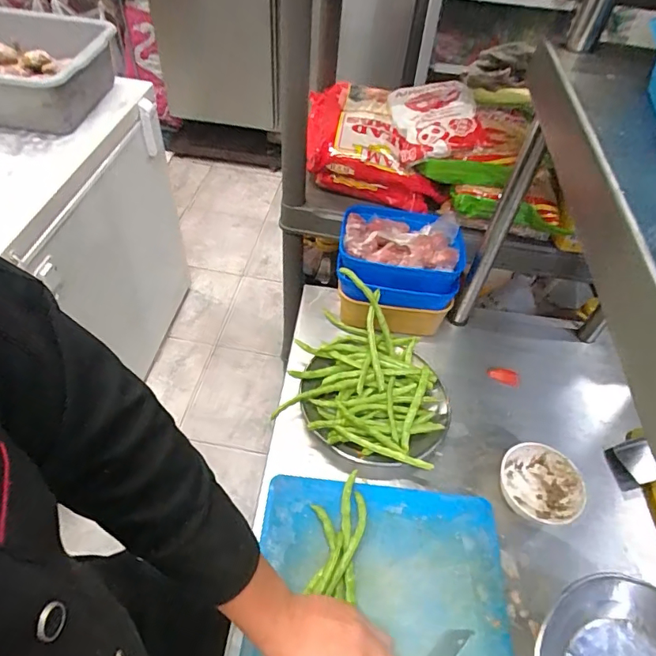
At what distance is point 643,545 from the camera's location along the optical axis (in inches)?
24.42

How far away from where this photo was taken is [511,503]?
2.080ft

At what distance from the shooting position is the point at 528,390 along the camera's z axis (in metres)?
0.769

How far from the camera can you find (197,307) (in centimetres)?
200.6

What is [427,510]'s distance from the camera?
0.614m

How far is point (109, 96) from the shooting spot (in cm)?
134.0

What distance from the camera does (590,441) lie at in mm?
727

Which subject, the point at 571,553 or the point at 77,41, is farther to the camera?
the point at 77,41

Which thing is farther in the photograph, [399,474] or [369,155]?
[369,155]

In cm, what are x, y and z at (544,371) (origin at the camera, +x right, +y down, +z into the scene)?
(36.5, 7.2, 79.4)

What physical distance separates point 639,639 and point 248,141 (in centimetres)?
273.7

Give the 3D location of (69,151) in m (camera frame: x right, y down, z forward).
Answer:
(-0.636, -0.434, 1.160)

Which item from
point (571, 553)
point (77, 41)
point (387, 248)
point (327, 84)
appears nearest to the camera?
point (571, 553)

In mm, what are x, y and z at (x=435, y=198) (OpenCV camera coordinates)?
(189, -228, 832)

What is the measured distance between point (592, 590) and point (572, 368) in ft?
1.255

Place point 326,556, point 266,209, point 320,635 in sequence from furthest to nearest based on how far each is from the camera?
point 266,209
point 326,556
point 320,635

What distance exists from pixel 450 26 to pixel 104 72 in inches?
54.45

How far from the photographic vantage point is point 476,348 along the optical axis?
0.815 m

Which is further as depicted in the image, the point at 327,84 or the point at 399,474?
the point at 327,84

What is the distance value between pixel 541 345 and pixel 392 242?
32.6cm

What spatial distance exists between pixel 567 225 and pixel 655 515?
0.440 meters

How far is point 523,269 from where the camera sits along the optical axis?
34.97 inches

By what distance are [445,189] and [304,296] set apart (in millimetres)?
319
